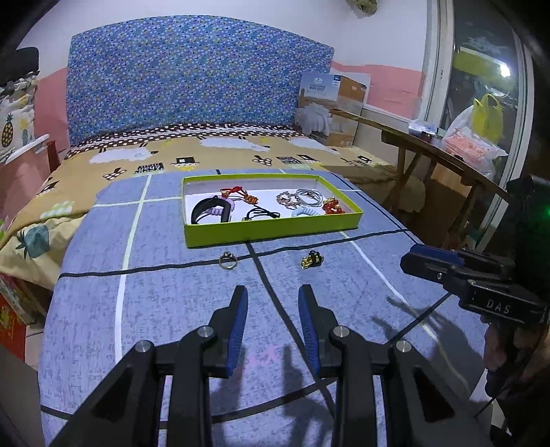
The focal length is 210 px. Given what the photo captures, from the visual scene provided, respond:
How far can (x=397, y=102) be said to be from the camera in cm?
104.4

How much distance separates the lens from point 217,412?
10.8 cm

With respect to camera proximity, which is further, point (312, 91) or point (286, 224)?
point (312, 91)

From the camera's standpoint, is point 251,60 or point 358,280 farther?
point 251,60

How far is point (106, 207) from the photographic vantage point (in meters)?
0.279

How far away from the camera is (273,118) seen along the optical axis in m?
1.415

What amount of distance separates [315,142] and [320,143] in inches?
1.41

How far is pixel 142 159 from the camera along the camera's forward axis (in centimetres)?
66.3

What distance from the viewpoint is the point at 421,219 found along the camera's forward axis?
109.0 centimetres

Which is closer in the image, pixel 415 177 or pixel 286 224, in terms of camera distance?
pixel 286 224

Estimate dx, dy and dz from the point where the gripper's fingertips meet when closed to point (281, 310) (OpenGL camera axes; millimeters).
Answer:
(10, -36, -64)

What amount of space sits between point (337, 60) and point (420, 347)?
197.9 cm

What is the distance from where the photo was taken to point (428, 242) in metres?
1.073

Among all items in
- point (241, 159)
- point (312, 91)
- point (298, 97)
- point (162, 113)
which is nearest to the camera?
point (241, 159)

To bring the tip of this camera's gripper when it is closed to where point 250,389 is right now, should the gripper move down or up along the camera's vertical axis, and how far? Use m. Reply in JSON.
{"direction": "down", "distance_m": 0.080}

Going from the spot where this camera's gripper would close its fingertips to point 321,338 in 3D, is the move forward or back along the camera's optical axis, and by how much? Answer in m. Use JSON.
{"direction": "back", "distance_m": 0.055}

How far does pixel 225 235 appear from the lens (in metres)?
0.252

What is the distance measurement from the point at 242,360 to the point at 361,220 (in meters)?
0.322

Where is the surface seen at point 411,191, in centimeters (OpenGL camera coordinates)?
(76.2, 24.9, -95.7)

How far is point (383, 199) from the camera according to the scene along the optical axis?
2.785ft

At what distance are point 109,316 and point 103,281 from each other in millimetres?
49

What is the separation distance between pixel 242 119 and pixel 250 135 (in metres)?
0.260

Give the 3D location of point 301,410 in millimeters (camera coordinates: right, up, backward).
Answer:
(22, -129, -116)

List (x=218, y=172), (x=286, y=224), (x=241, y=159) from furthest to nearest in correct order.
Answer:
(x=241, y=159), (x=218, y=172), (x=286, y=224)

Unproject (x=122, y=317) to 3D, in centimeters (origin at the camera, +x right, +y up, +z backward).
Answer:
(-13.8, -7.5, -15.0)

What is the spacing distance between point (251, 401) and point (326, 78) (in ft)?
5.059

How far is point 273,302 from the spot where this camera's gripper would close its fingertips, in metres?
0.077
